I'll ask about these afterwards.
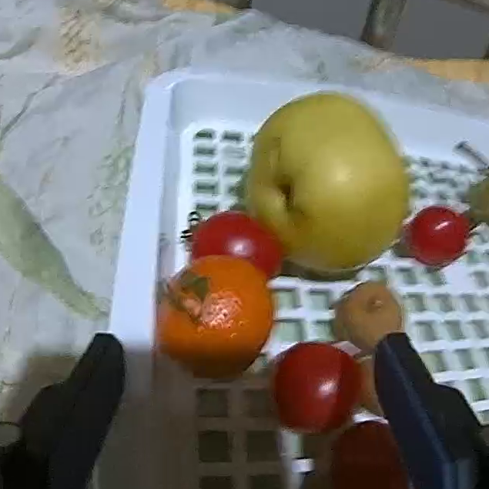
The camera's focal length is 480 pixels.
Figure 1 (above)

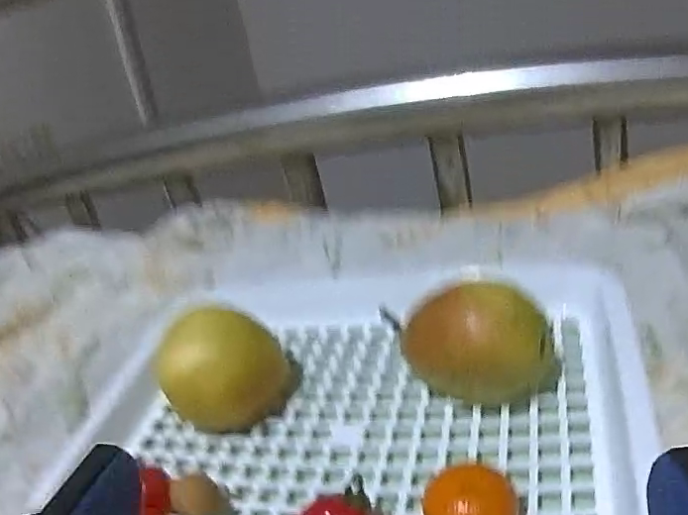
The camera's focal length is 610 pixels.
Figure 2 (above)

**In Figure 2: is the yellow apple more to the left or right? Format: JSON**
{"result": "left"}

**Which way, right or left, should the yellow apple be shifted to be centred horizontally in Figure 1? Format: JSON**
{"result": "left"}

